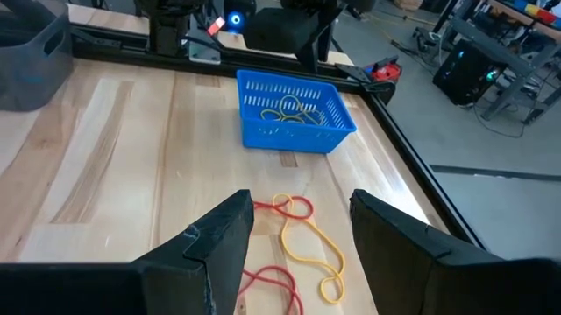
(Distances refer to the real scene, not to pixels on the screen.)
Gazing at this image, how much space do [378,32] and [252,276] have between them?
13.477ft

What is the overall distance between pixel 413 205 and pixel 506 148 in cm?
264.1

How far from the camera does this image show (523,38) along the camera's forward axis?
8.920 ft

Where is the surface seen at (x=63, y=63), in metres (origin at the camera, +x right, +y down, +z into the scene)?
(-0.277, -0.118, 0.363)

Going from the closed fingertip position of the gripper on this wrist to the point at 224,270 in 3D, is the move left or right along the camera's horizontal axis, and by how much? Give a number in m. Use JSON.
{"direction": "left", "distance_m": 0.024}

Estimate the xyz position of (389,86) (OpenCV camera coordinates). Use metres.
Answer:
(0.218, -0.137, 0.562)

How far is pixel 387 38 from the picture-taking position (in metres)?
3.665

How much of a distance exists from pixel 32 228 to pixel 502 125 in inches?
134.08

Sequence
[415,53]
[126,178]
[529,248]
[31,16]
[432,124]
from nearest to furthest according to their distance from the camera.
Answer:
1. [126,178]
2. [31,16]
3. [529,248]
4. [432,124]
5. [415,53]

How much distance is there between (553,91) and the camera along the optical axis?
2.941 meters

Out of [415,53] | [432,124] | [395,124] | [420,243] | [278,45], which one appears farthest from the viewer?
[415,53]

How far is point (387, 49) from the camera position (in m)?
3.328

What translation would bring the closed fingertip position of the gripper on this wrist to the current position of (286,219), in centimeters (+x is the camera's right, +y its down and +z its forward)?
(-0.3, 5.2, 20.4)

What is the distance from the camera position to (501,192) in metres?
1.904

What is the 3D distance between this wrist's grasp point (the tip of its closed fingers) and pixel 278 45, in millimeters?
198

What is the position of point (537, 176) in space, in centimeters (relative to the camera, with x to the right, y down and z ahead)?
(199.5, 16.4, 217.4)

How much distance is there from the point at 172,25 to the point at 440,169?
1.949m

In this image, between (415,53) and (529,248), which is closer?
(529,248)

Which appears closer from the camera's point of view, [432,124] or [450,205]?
[450,205]

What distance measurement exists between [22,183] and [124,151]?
0.092 metres

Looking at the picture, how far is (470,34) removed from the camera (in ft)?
9.525

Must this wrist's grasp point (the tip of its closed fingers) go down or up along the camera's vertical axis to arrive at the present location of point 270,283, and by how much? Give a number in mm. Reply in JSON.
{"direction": "down", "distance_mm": 99}

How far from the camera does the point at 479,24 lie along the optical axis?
10.311ft

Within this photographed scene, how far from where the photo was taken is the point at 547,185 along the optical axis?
2.116 meters

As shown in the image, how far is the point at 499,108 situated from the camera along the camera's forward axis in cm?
270.4

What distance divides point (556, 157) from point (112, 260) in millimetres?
3433

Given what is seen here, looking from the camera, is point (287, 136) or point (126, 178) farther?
point (287, 136)
